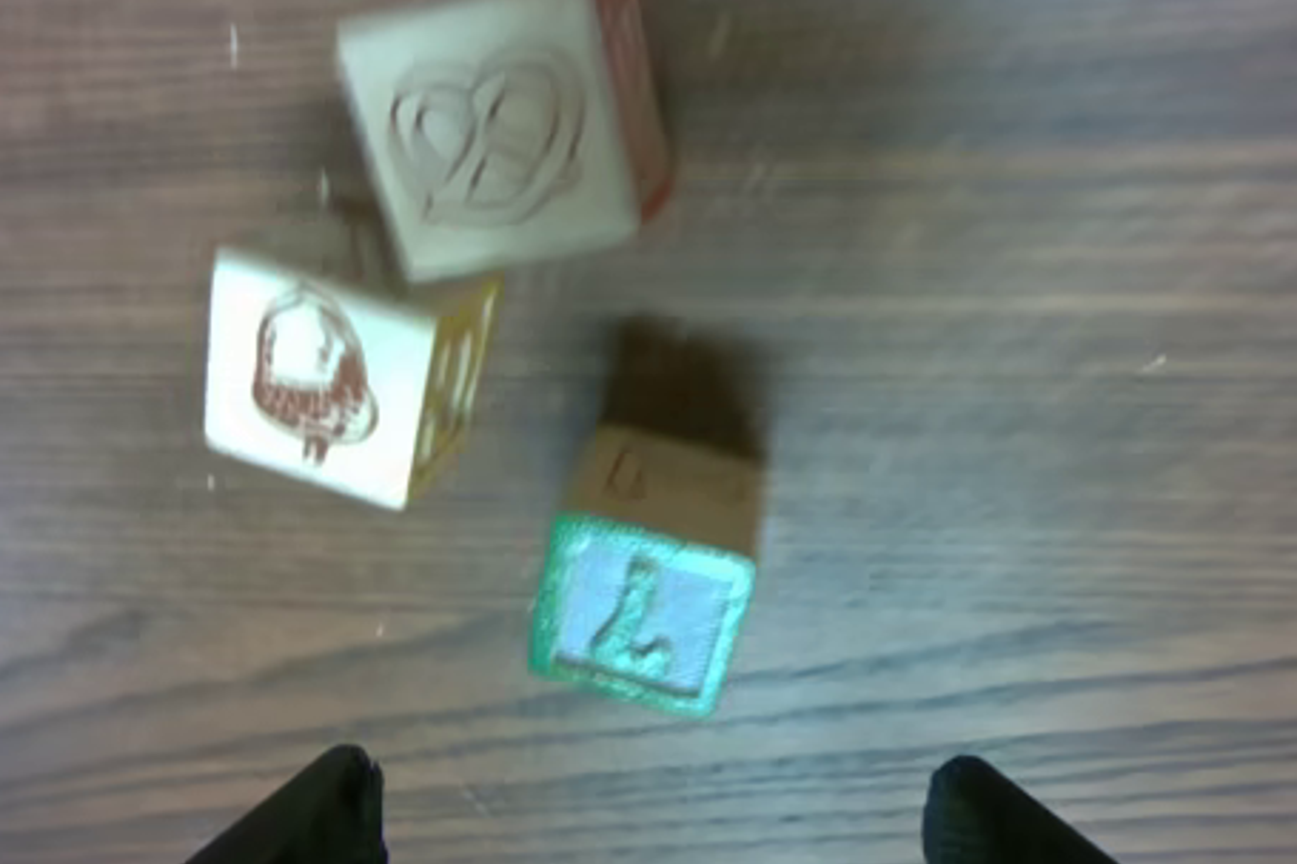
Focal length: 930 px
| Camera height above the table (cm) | 14 |
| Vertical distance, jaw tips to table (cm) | 7 |
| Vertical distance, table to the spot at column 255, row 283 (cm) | 3 |
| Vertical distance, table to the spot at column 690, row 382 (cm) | 0 |
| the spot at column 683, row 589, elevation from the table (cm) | 3 |
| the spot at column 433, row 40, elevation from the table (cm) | 3 |
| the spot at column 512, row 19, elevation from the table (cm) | 3 |
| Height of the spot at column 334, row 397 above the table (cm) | 3 |
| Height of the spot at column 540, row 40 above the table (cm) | 3 |
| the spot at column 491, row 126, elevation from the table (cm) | 3 |
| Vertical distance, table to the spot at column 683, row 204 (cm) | 0 |
